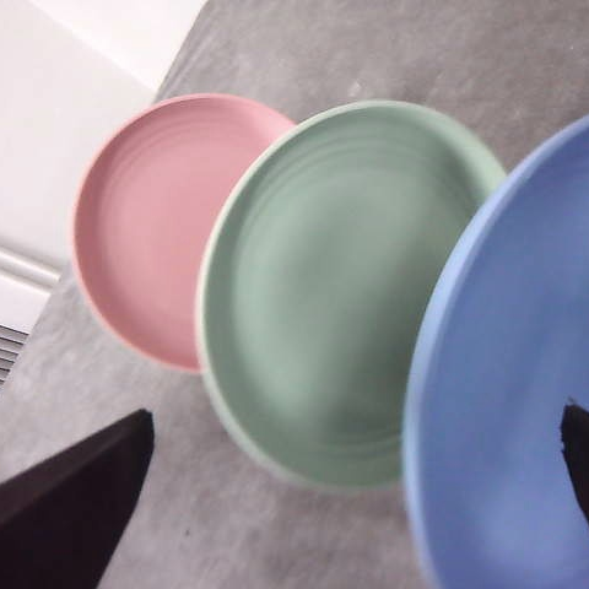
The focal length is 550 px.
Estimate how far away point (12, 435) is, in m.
0.719
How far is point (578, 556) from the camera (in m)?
0.229
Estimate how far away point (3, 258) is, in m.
1.367
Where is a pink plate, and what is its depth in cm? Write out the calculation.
Pixel: (165, 221)
Edge pixels: (117, 336), (210, 94)
Size in the image = √((210 − 117)² + (336 − 94)²) = 259 px
Real size ≈ 17.9 cm
Distance = focal length × real size ÷ size in the image = 550 × 17.9 ÷ 259 = 38.0 cm
